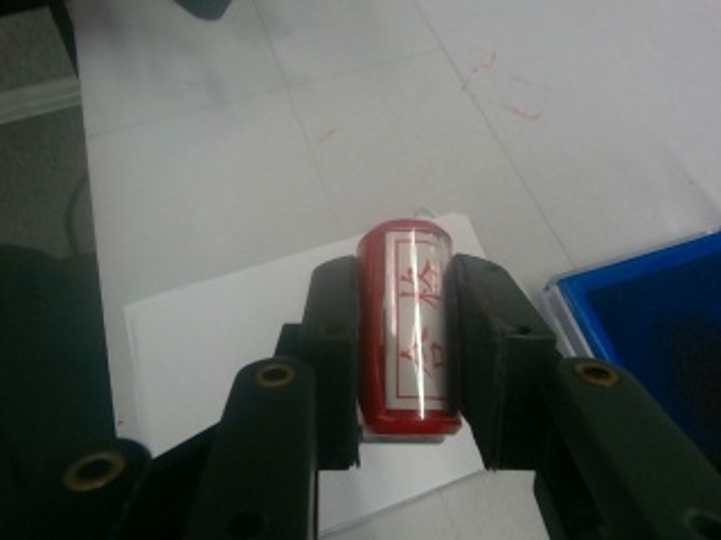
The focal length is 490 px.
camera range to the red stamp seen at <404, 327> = 8.8 cm
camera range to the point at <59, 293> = 30.1 cm
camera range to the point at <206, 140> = 24.6 cm
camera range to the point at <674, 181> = 23.4 cm
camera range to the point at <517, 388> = 7.2 cm
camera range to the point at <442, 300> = 9.1 cm
